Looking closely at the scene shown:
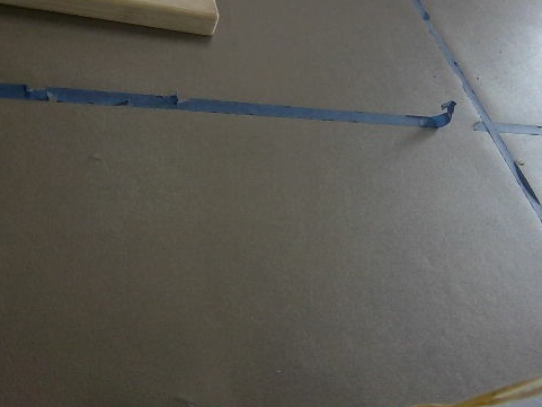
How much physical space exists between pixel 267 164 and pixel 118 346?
13.7 cm

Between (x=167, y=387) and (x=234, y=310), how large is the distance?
0.048 metres

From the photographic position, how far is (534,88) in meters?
0.504

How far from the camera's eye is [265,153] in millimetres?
316

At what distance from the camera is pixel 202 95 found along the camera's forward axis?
32.1cm

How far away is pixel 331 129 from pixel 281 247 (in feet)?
0.352

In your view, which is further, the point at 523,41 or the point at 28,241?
the point at 523,41

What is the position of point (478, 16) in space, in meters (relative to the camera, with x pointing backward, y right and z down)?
(-0.544, 0.219, -0.198)

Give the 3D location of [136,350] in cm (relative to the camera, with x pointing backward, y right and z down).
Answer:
(-22.5, -5.7, 6.2)

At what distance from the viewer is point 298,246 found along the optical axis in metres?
0.288

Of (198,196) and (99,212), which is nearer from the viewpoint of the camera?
(99,212)

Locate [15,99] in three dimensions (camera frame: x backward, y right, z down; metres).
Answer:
(-0.267, -0.131, -0.053)

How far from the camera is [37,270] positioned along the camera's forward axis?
22.7 centimetres

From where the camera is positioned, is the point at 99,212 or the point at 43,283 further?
the point at 99,212

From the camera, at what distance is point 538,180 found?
0.418 meters

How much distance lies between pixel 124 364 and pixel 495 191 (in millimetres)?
291

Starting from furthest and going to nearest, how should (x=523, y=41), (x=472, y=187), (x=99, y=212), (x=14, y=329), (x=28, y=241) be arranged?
(x=523, y=41) > (x=472, y=187) > (x=99, y=212) > (x=28, y=241) > (x=14, y=329)

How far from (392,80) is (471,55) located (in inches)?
5.04

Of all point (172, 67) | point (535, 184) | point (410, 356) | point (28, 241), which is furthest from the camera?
point (535, 184)

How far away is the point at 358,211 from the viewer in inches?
12.61

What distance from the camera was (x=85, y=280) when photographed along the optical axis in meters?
0.232

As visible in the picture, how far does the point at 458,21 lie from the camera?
1.702 feet

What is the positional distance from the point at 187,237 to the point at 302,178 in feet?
0.284
